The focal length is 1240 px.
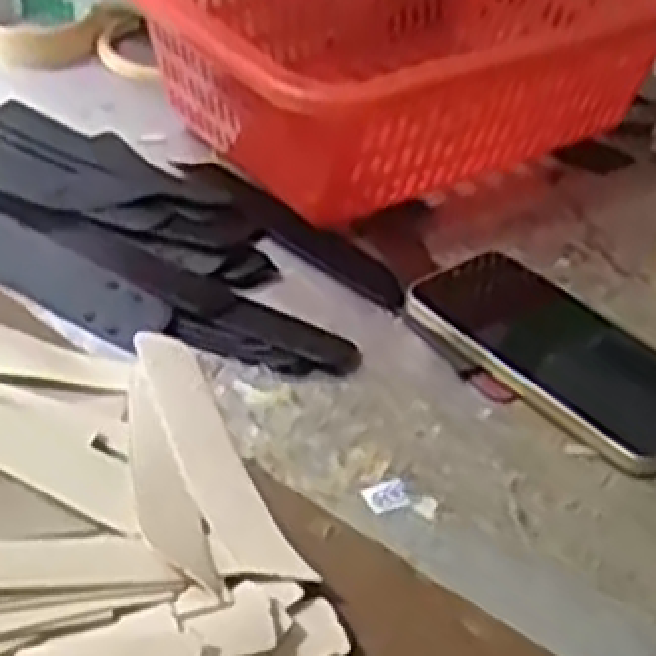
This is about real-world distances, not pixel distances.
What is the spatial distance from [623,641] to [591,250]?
279 mm

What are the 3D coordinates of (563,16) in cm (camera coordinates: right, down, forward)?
(15.5, -20.4, 83.6)

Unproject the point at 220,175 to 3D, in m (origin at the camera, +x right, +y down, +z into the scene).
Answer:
(-0.063, -0.089, 0.734)

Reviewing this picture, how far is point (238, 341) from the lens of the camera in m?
0.611

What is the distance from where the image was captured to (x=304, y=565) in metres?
0.480

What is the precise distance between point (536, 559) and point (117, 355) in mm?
225

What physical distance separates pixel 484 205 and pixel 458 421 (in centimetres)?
19.6

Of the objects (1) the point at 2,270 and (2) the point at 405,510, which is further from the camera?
(1) the point at 2,270

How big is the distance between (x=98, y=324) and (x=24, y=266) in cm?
6.1

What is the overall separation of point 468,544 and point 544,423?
0.086 metres

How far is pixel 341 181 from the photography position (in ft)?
2.182

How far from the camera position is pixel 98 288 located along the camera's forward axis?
0.632 metres

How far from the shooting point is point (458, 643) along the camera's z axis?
479 mm

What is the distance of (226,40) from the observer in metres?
0.626

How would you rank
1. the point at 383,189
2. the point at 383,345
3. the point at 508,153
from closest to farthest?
the point at 383,345
the point at 383,189
the point at 508,153

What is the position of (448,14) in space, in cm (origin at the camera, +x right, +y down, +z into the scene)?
(8.7, -22.5, 91.7)

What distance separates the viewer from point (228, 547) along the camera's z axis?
483 mm

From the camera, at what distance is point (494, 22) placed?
905 millimetres

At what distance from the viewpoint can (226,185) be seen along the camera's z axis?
2.341 feet

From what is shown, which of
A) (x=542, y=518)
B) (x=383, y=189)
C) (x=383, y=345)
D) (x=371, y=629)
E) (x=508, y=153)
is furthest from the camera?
(x=508, y=153)

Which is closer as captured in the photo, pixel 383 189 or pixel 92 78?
pixel 383 189

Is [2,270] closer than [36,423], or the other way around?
[36,423]

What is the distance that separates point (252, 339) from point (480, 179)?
8.79 inches
